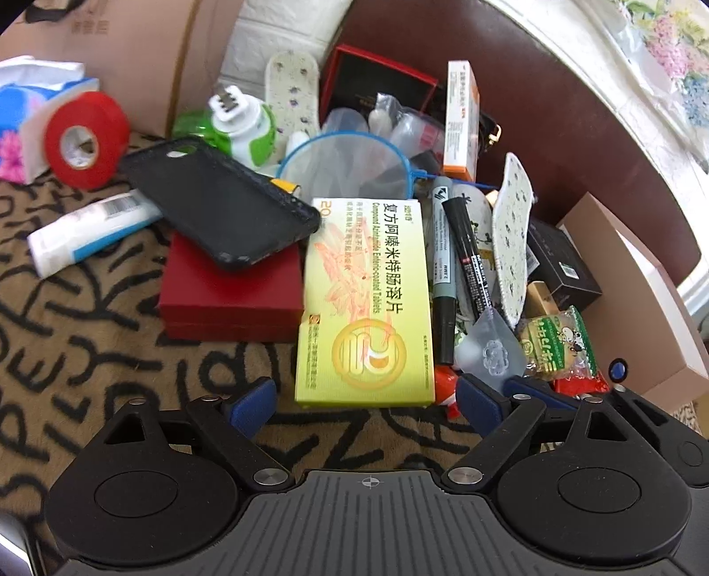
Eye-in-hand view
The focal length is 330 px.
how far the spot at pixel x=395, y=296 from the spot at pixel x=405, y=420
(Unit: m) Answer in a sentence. From the spot at pixel x=395, y=296 to the spot at pixel x=405, y=420 it is 0.073 m.
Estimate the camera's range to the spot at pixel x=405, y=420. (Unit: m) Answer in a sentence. Along the camera's viewing axis, the spot at pixel x=405, y=420 is 0.182 m out.
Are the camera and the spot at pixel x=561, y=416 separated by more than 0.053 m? yes
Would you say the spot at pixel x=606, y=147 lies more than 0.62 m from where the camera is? no
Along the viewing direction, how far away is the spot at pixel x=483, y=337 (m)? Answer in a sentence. The spot at pixel x=483, y=337 is at a depth of 0.210 m.
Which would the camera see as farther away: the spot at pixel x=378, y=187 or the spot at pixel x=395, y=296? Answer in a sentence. Of the spot at pixel x=378, y=187 and the spot at pixel x=395, y=296, the more distant from the viewpoint is the spot at pixel x=378, y=187.
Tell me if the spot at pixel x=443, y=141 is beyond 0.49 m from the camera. no
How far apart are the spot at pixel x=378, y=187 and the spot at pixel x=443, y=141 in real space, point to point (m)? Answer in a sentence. The segment joining the spot at pixel x=378, y=187 and the spot at pixel x=443, y=141 has a length of 0.097 m.
